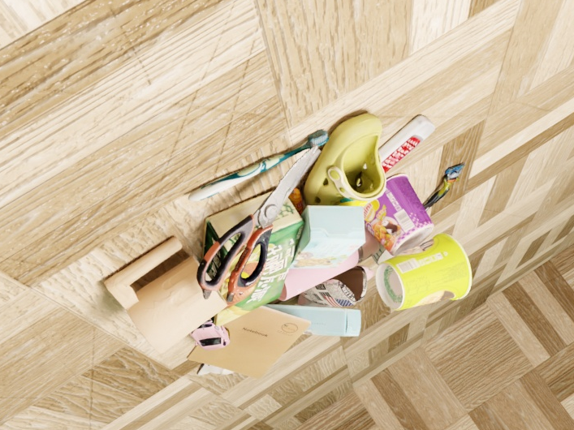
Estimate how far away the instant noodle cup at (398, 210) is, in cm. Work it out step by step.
Opposite edges: (387, 178), (422, 242)
Actual size across the view ≈ 11.8 cm
Size in pixels = sqrt((422 - 387)^2 + (242 - 178)^2) = 73 px
Focal length ≈ 740 px
Depth = focal length * actual size / size in pixels = 740 * 11.8 / 73 = 119.6 cm
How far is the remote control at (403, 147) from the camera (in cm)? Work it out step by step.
Opposite edges: (380, 163), (430, 119)
Actual size across the view ≈ 9.4 cm
Size in pixels = sqrt((430 - 380)^2 + (163 - 119)^2) = 67 px
Depth = focal length * actual size / size in pixels = 740 * 9.4 / 67 = 103.8 cm
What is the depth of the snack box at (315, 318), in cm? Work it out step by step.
Opposite edges: (266, 306), (360, 311)
Actual size across the view ≈ 17.0 cm
Size in pixels = sqrt((360 - 266)^2 + (311 - 306)^2) = 94 px
Depth = focal length * actual size / size in pixels = 740 * 17.0 / 94 = 133.8 cm
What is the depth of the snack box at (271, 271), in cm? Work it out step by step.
Opposite edges: (253, 197), (253, 309)
Actual size across the view ≈ 15.5 cm
Size in pixels = 309 - 197 = 112 px
Depth = focal length * actual size / size in pixels = 740 * 15.5 / 112 = 102.4 cm
